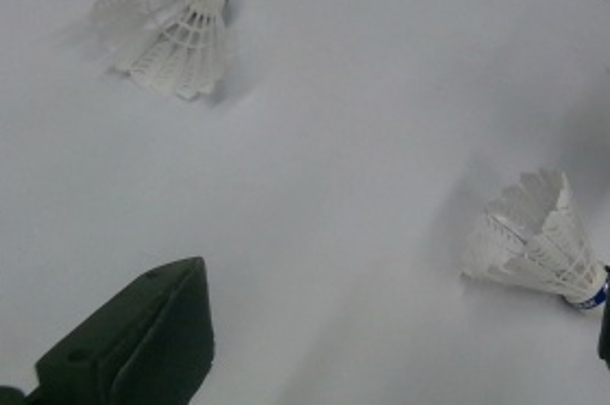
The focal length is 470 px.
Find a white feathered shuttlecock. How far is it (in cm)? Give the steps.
Pixel: (162, 25)
Endpoints: (114, 44), (223, 44)
Size in pixels = 223 - 114 = 109 px
Actual size ~ 5.5 cm
Depth = focal length * actual size / size in pixels = 470 * 5.5 / 109 = 23.7 cm
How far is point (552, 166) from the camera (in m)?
0.288
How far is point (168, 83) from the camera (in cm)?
24.4
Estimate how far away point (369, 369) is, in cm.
21.2
